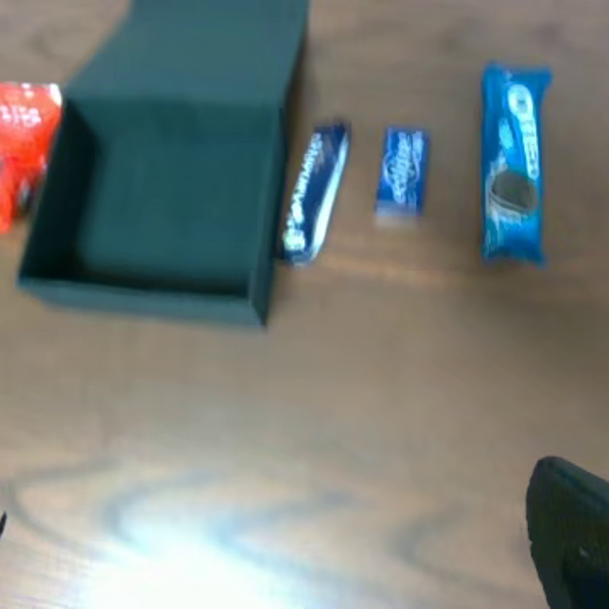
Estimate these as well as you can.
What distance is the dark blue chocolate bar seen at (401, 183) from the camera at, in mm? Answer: roughly 483 millimetres
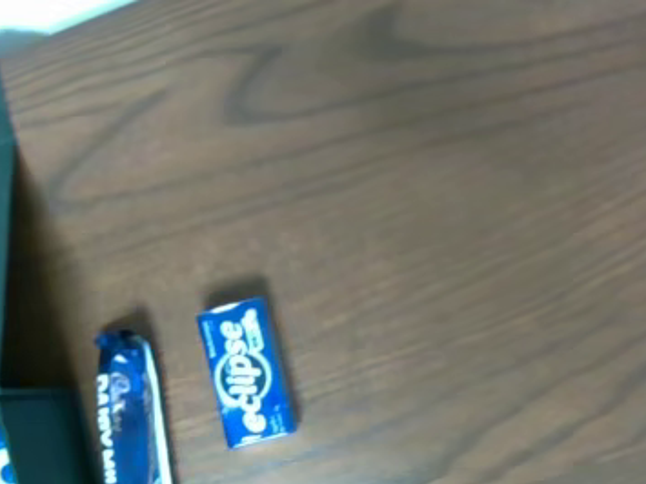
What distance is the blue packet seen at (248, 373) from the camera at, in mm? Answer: roughly 325 millimetres
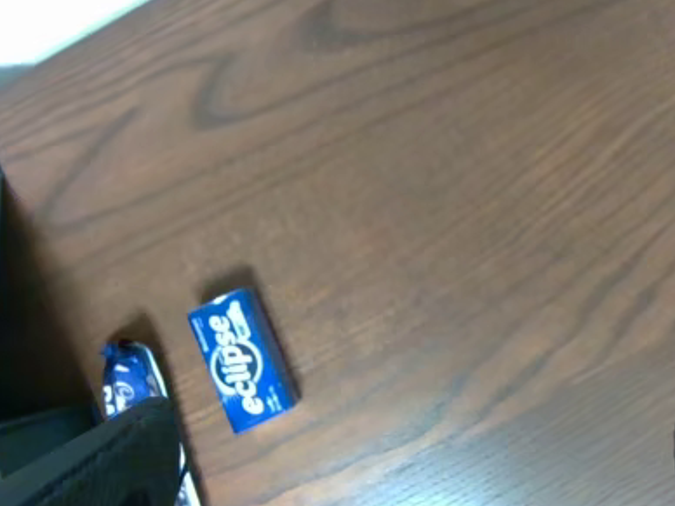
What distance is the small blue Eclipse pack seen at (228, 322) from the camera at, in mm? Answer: roughly 333 millimetres
